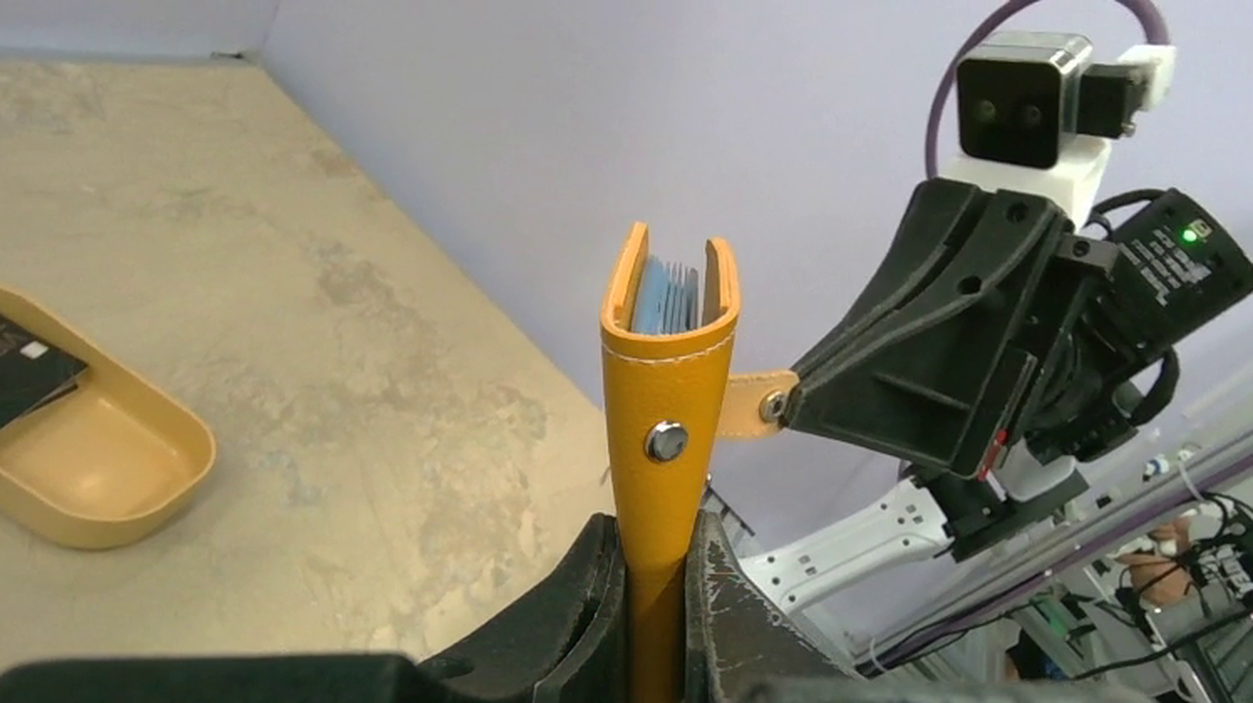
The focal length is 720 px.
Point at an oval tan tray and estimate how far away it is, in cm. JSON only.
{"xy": [94, 467], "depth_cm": 45.9}
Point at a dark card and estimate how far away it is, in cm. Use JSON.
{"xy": [29, 372], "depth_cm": 44.5}
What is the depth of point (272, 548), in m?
0.506
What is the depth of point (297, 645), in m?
0.479
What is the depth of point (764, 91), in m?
0.695
